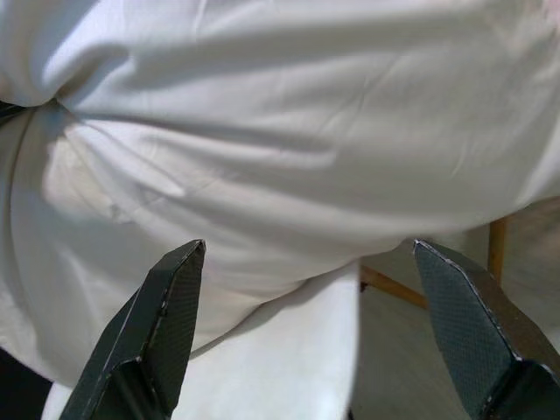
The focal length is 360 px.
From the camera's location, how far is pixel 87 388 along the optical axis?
0.208 ft

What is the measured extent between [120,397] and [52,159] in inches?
9.46

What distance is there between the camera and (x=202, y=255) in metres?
0.11

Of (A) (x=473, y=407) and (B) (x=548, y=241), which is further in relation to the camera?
(B) (x=548, y=241)

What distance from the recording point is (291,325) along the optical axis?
1.040 ft

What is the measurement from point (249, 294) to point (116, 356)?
25.8cm

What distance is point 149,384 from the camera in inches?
2.78

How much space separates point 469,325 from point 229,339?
0.30 meters

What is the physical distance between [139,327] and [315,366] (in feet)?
0.80

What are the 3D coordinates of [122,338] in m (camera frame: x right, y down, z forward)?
(-0.032, 0.027, 0.071)

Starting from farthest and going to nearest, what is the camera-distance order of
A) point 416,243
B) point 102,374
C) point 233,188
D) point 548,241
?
1. point 548,241
2. point 233,188
3. point 416,243
4. point 102,374

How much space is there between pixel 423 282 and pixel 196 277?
0.223 ft

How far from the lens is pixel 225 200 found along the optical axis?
0.22 m

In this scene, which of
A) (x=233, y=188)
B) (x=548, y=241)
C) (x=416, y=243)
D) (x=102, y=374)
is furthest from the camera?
(x=548, y=241)

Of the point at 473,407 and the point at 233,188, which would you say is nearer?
the point at 473,407

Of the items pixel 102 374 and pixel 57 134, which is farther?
pixel 57 134

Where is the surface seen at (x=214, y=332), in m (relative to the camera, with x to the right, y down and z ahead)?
(-0.062, 0.121, 0.339)

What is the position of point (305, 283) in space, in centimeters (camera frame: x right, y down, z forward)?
(2.4, 7.2, 32.9)

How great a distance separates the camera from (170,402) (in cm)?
7.8

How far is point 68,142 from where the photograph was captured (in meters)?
0.25

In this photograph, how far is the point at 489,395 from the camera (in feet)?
0.24

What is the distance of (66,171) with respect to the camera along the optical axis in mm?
250
